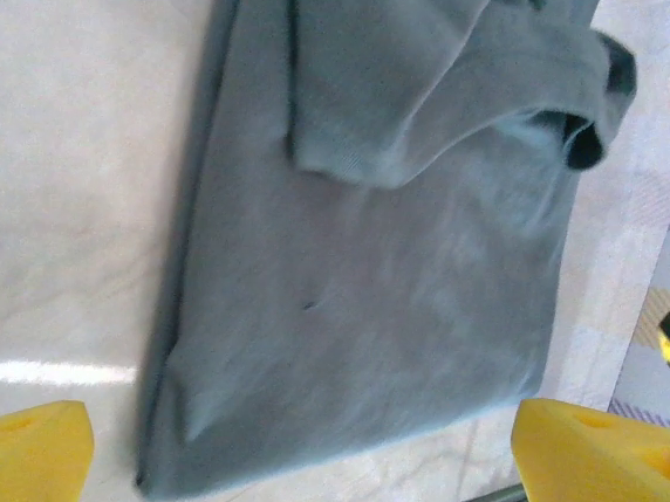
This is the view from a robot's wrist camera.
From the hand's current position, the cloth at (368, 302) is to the right.
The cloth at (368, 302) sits 20.4 cm from the camera.
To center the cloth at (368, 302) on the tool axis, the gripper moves 3.1 cm to the right and 3.8 cm down.
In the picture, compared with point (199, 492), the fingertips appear higher.
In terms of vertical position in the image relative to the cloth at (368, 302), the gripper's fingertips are further down.
